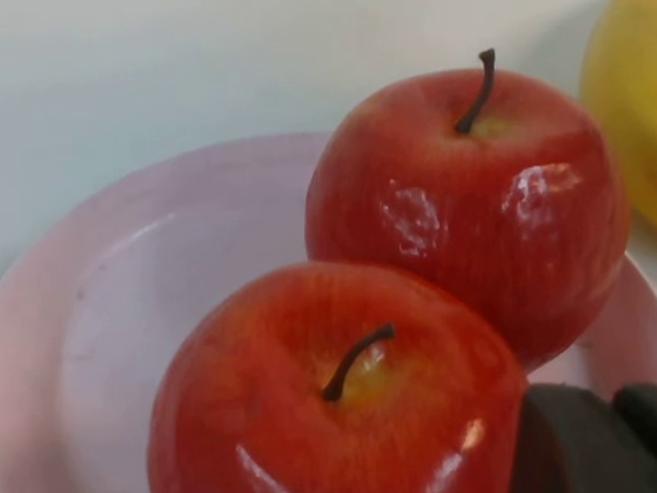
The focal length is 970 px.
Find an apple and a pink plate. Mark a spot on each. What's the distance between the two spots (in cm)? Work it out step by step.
Apple: pixel (472, 182), depth ≈ 21.9 cm
Pink plate: pixel (86, 323), depth ≈ 29.3 cm
Difference in the image plane ≈ 10.3 cm
Depth difference = 29.3 - 21.9 = 7.4 cm
Distance = √(difference in the image plane² + depth difference²) = √(10.3² + 7.4²) = 12.7 cm
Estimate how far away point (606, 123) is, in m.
0.314
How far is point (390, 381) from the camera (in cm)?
17.8
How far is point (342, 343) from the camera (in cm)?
18.5
